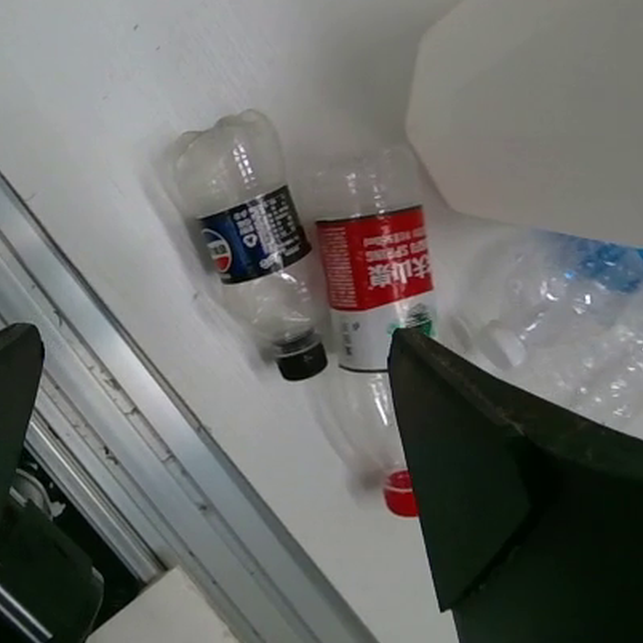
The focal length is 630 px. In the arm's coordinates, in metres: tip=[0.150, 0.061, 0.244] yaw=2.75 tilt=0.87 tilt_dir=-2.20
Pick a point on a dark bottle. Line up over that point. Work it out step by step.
Dark bottle: at (251, 234)
Spot straight below the gripper: (124, 279)
Gap right in the image ≈ 0.063 m
Gap up in the image ≈ 0.026 m
Image right, in the arm's axes = (cos(yaw), sin(yaw)) = (cos(2.75), sin(2.75)) = (-0.924, 0.382)
Image up, in the arm's axes = (-sin(yaw), cos(yaw)) = (-0.382, -0.924)
Move = gap right × image right + gap up × image up = 0.063 × (-0.924, 0.382) + 0.026 × (-0.382, -0.924) = (-0.068, 0.000) m
Target = tip + move = (0.150, 0.061) + (-0.068, 0.000) = (0.082, 0.061) m
Distance to move = √((-0.068)² + 0.000²) = 0.068 m
Already lined up (within 0.02 m)? 0.068 ≥ 0.02, so no
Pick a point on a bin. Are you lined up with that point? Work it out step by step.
Bin: at (600, 56)
Spot straight below the gripper: (124, 279)
Gap right in the image ≈ 0.156 m
Gap up in the image ≈ 0.091 m
Image right, in the arm's axes = (cos(yaw), sin(yaw)) = (cos(2.75), sin(2.75)) = (-0.924, 0.382)
Image up, in the arm's axes = (-sin(yaw), cos(yaw)) = (-0.382, -0.924)
Move = gap right × image right + gap up × image up = 0.156 × (-0.924, 0.382) + 0.091 × (-0.382, -0.924) = (-0.179, -0.024) m
Target = tip + move = (0.150, 0.061) + (-0.179, -0.024) = (-0.029, 0.037) m
Distance to move = √((-0.179)² + (-0.024)²) = 0.181 m
Lined up (within 0.02 m)? 0.181 ≥ 0.02, so no
